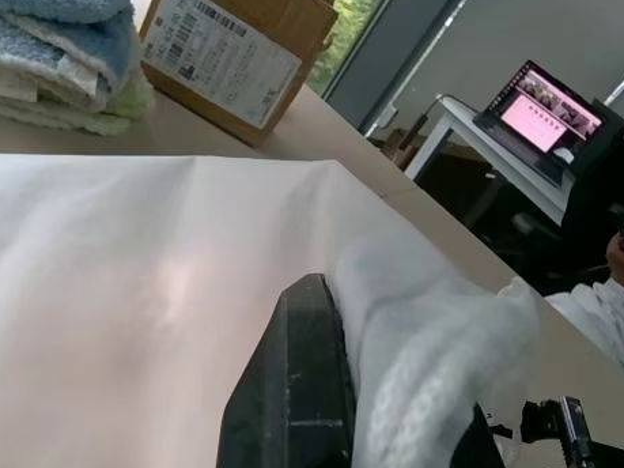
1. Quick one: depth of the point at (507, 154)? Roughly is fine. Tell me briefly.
Estimated at 134 cm.
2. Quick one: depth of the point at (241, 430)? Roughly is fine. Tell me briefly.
Estimated at 6 cm.
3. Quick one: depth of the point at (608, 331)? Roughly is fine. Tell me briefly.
Estimated at 92 cm.
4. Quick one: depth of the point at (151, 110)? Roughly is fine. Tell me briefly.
Estimated at 39 cm.
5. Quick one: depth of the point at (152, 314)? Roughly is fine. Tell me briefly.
Estimated at 12 cm.
